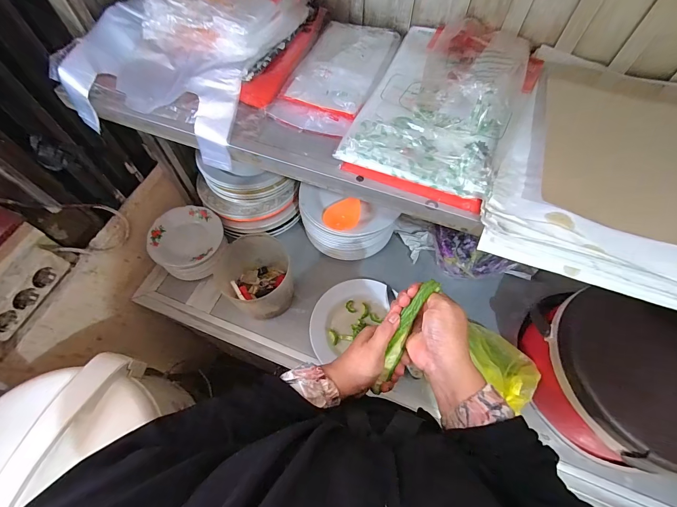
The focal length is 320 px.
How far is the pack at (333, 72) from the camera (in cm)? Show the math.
Edges: (368, 26), (300, 129)
True size ≈ 17.2 cm
Size in pixels = √((368 - 300)² + (129 - 26)²) = 123 px
Depth = focal length × true size / size in pixels = 320 × 17.2 / 123 = 44.7 cm
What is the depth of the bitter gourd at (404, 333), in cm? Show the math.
Edges: (433, 280), (371, 391)
True size ≈ 16.2 cm
Size in pixels = √((433 - 371)² + (391 - 280)²) = 127 px
Depth = focal length × true size / size in pixels = 320 × 16.2 / 127 = 40.8 cm
